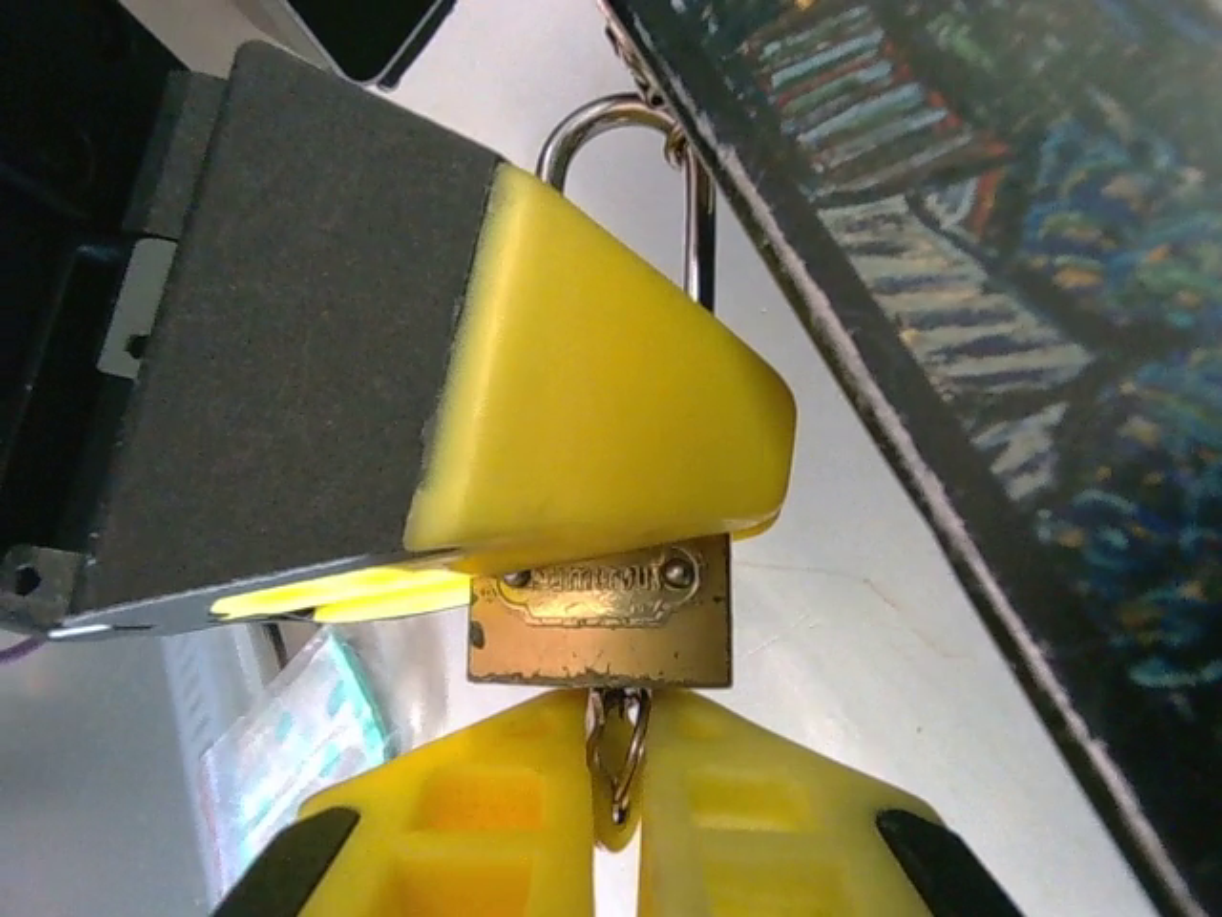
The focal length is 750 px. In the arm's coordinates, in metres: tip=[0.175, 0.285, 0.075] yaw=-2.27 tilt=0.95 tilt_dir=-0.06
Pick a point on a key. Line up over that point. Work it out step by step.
Key: at (615, 747)
Going straight down, the gripper lands at: (837, 699)
Offset right in the image ≈ 0.005 m (measured parallel to the ground, though from here the point appears left of the landing spot)
Offset up in the image ≈ -0.001 m
Image right, in the arm's axes = (cos(yaw), sin(yaw)) = (cos(-2.27), sin(-2.27)) = (-0.644, -0.765)
Image up, in the arm's axes = (-sin(yaw), cos(yaw)) = (0.765, -0.644)
Move = offset right × image right + offset up × image up = 0.005 × (-0.644, -0.765) + (-0.001) × (0.765, -0.644) = (-0.004, -0.003) m
New position = tip + move = (0.175, 0.285) + (-0.004, -0.003) = (0.171, 0.282) m
Length of the move = √((-0.004)² + (-0.003)²) = 0.005 m
Lined up already (within 0.02 m)? 0.005 < 0.02, so yes
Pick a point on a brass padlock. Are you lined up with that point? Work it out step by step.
Brass padlock: at (602, 612)
Going straight down, the gripper lands at: (837, 699)
Offset right in the image ≈ 0.009 m (measured parallel to the ground, though from here the point appears left of the landing spot)
Offset up in the image ≈ 0.014 m
Image right, in the arm's axes = (cos(yaw), sin(yaw)) = (cos(-2.27), sin(-2.27)) = (-0.644, -0.765)
Image up, in the arm's axes = (-sin(yaw), cos(yaw)) = (0.765, -0.644)
Move = offset right × image right + offset up × image up = 0.009 × (-0.644, -0.765) + 0.014 × (0.765, -0.644) = (0.005, -0.016) m
New position = tip + move = (0.175, 0.285) + (0.005, -0.016) = (0.180, 0.269) m
Length of the move = √(0.005² + (-0.016)²) = 0.017 m
Lined up (within 0.02 m)? 0.017 < 0.02, so yes
